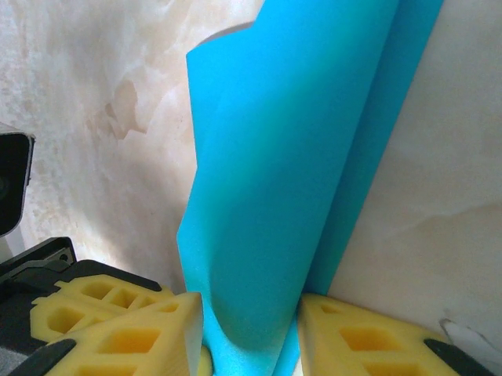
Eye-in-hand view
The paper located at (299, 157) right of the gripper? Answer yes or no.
yes
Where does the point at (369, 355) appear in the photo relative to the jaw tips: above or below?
below
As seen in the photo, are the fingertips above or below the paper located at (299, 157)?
below
